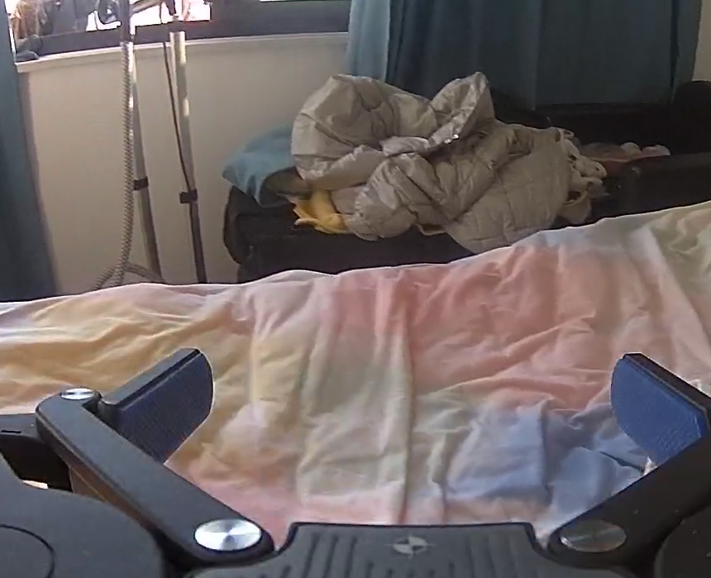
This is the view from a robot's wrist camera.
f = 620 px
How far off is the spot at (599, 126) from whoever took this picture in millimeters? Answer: 1822 mm
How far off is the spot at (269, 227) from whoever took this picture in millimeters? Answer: 1426 mm
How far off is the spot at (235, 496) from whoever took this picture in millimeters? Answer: 467 mm
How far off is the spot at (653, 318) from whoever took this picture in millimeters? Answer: 687 mm
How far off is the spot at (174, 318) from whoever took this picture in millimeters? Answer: 650 mm
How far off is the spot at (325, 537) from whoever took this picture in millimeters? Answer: 65 mm
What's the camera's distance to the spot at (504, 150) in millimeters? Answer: 1350 mm
